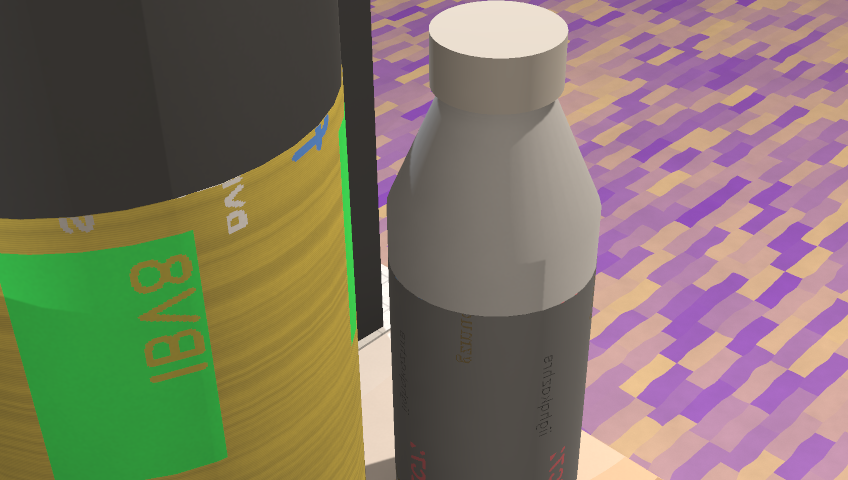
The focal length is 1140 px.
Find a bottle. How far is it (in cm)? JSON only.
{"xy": [492, 257], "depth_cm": 24.9}
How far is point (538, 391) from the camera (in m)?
0.27
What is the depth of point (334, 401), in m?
0.23
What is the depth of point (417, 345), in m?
0.27
